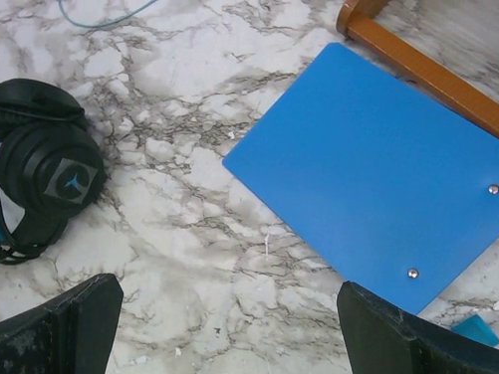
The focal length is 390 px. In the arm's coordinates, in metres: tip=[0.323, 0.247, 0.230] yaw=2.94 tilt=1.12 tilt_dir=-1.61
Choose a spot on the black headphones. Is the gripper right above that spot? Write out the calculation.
Black headphones: pixel (29, 151)
Where the gripper would land: (311, 312)
Error right in the picture ~ -0.230 m
Error up in the picture ~ 0.147 m
Picture right, in the arm's axes = (cos(yaw), sin(yaw)) = (cos(2.94), sin(2.94)) = (-0.980, 0.200)
Picture up, in the arm's axes = (-sin(yaw), cos(yaw)) = (-0.200, -0.980)
Move = error right * picture right + error up * picture up = -0.230 * (-0.980, 0.200) + 0.147 * (-0.200, -0.980) = (0.196, -0.190) m
Target = tip + move = (0.323, 0.247) + (0.196, -0.190) = (0.519, 0.057) m
Length of the move = sqrt(0.196**2 + (-0.190)**2) = 0.273 m
Lined up (within 0.02 m)? 0.273 >= 0.02, so no
